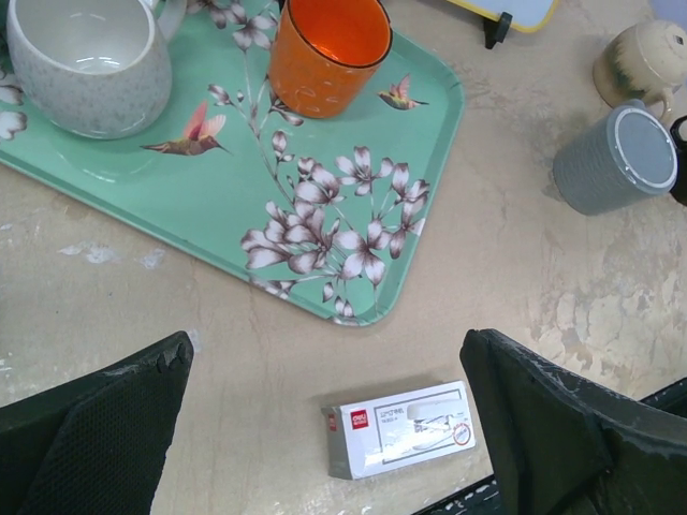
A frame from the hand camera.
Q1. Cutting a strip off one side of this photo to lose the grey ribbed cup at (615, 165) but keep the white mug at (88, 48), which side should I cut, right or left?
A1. Right.

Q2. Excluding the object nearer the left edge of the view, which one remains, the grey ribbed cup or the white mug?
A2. The grey ribbed cup.

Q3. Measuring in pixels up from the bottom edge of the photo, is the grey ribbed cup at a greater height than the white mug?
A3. No.

